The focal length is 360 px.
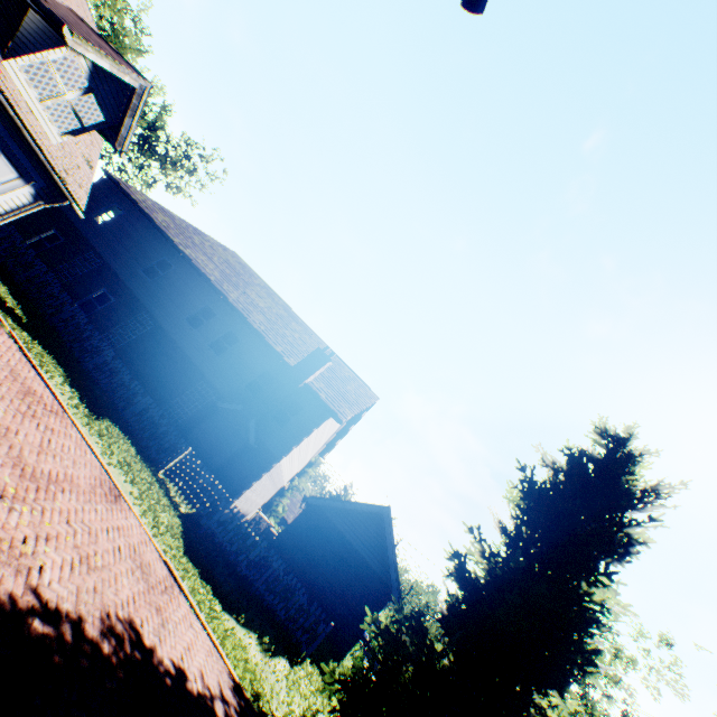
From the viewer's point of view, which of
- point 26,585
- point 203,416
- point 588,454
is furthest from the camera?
point 203,416

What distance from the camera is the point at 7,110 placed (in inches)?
351

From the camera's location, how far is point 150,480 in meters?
11.5

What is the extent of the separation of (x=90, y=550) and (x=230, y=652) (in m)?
5.20

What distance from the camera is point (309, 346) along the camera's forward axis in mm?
22688

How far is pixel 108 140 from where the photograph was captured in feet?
38.3

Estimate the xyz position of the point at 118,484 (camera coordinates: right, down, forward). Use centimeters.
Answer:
(-598, 314, 892)

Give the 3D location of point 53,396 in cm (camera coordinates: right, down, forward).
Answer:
(-790, 97, 928)

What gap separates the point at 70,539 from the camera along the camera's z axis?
5578 millimetres

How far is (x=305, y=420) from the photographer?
1777 cm

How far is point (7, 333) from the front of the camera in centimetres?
955

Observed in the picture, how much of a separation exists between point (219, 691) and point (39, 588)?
14.9 feet

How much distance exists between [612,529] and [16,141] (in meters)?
21.0

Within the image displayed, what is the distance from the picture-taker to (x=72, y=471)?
726cm

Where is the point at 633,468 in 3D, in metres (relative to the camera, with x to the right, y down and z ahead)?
(9.04, 3.63, 11.78)

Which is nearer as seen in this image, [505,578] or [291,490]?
[505,578]

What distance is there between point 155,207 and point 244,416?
15.5 meters

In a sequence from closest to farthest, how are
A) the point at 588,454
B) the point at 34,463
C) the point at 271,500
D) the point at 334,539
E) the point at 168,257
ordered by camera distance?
the point at 34,463
the point at 588,454
the point at 334,539
the point at 168,257
the point at 271,500

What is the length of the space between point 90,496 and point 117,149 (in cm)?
1073

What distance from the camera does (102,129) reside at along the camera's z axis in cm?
1154

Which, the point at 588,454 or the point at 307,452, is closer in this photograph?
the point at 588,454

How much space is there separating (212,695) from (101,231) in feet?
74.2
